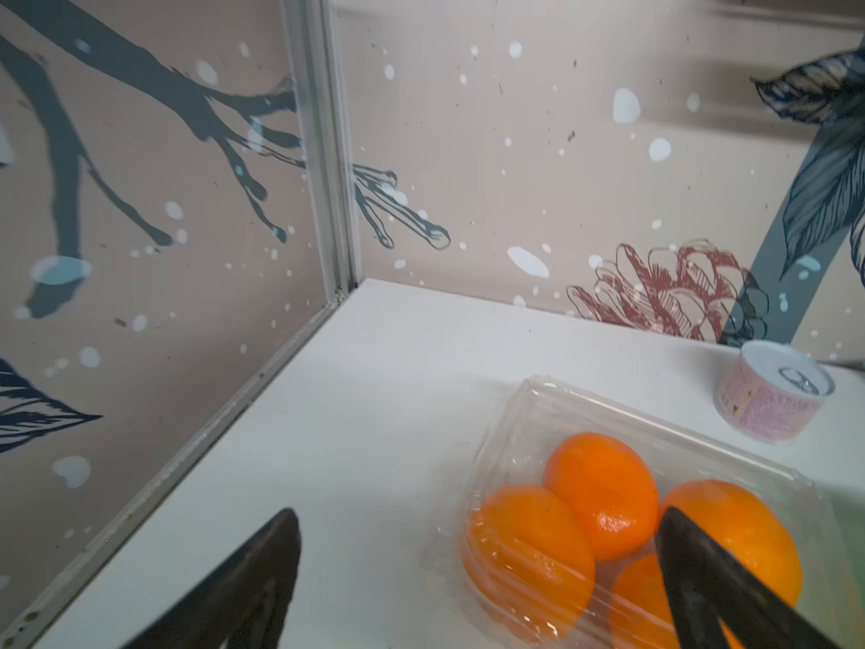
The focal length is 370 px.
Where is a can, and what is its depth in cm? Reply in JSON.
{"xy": [776, 386], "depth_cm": 32.6}
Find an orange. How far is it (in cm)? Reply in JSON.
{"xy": [599, 476], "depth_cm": 23.2}
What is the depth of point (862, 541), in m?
0.281
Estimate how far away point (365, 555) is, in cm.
24.4
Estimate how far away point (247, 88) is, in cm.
35.1
